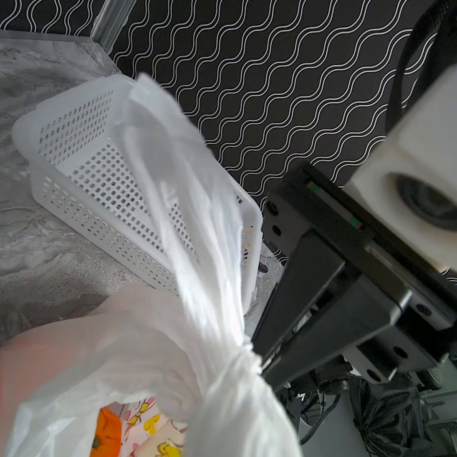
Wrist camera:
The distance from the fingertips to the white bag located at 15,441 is 10.6cm.
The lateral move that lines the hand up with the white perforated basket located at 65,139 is 23.8cm to the left.
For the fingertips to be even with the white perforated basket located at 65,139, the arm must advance 32.3cm.
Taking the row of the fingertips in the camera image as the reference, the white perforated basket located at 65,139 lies above it.
